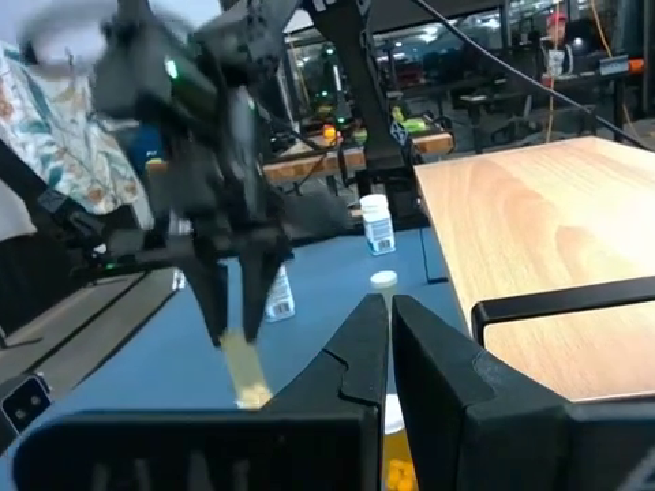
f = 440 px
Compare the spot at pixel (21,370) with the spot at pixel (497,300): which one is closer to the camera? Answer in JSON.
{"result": "spot at pixel (497,300)"}
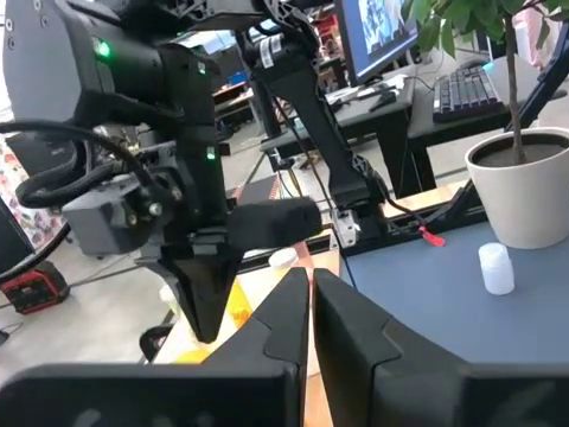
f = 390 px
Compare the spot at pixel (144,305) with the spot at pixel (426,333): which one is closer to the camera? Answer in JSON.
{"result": "spot at pixel (426,333)"}
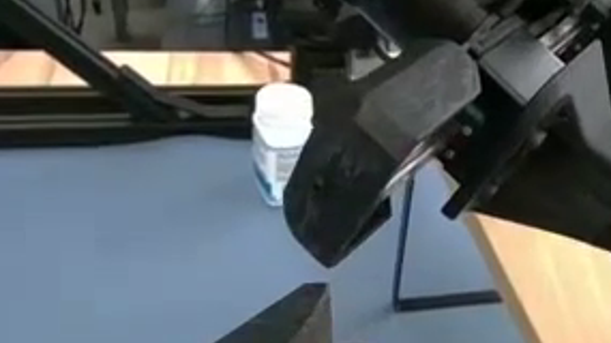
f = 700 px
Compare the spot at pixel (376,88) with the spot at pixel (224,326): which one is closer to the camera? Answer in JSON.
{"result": "spot at pixel (376,88)"}
